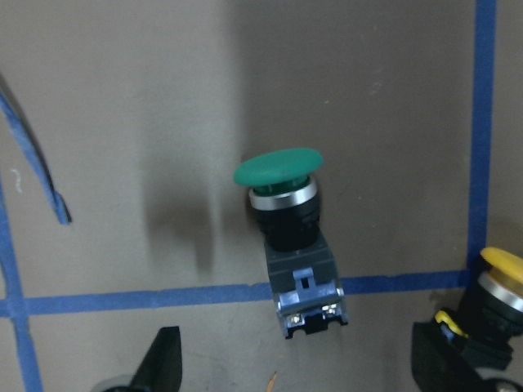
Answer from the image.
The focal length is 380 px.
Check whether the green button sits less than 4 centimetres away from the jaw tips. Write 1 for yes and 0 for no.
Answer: 0
